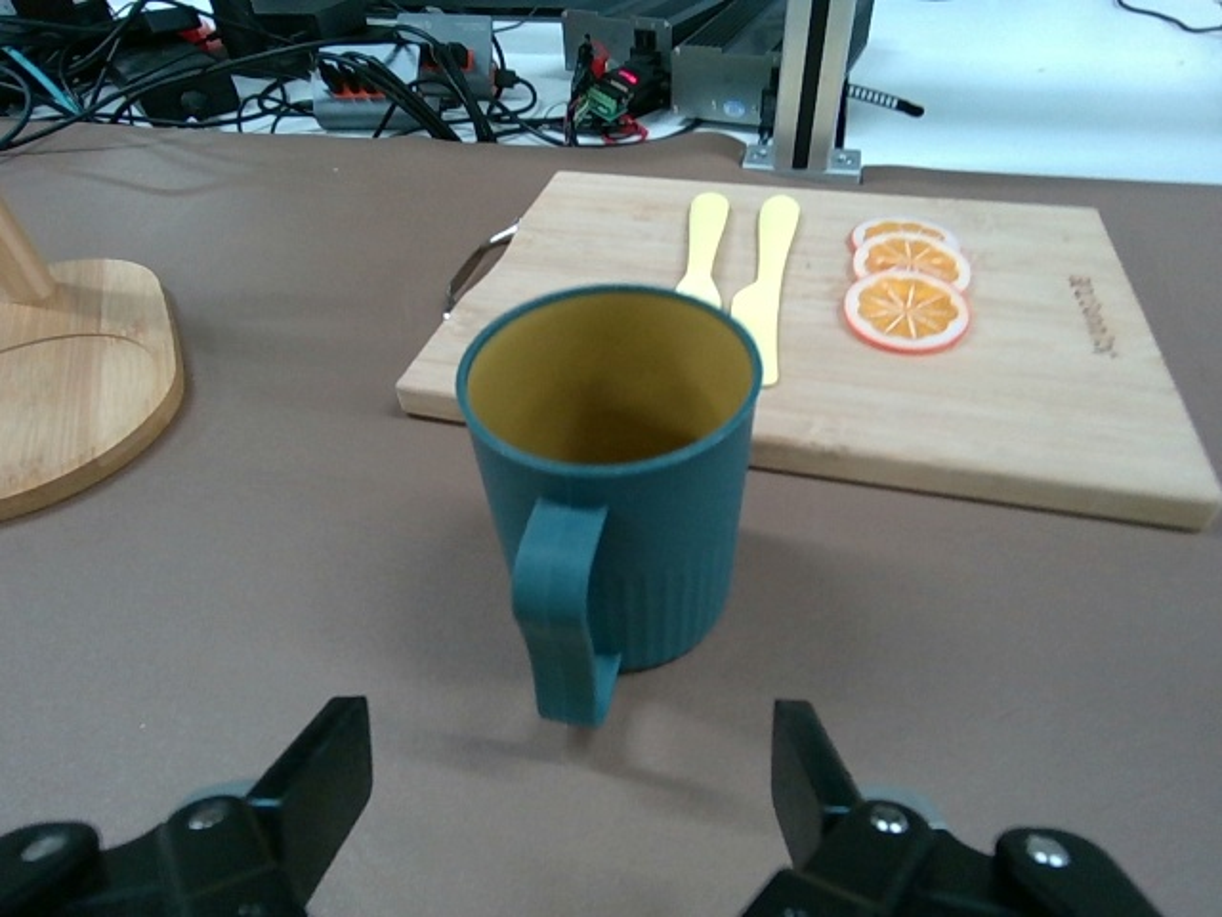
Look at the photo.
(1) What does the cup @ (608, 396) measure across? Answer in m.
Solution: around 0.071 m
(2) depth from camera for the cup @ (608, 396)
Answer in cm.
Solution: around 25.0 cm
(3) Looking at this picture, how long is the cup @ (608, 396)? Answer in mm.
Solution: around 119 mm
